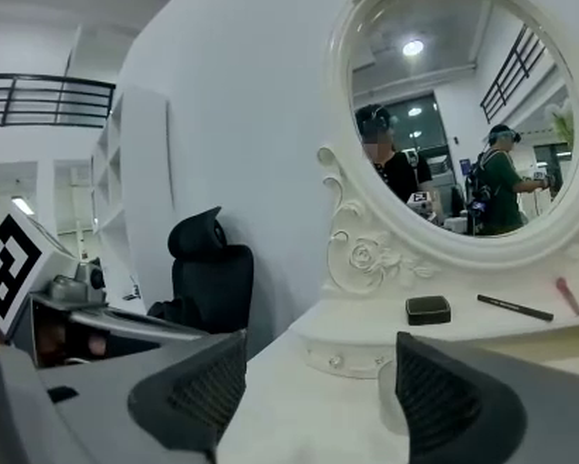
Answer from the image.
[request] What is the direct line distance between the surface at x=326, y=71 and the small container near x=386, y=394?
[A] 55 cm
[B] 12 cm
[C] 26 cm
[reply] [A] 55 cm
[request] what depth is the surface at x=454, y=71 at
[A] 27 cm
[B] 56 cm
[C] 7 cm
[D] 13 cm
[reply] [A] 27 cm
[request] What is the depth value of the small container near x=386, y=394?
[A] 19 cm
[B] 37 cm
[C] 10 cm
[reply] [A] 19 cm
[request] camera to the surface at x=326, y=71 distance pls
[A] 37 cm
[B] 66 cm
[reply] [A] 37 cm
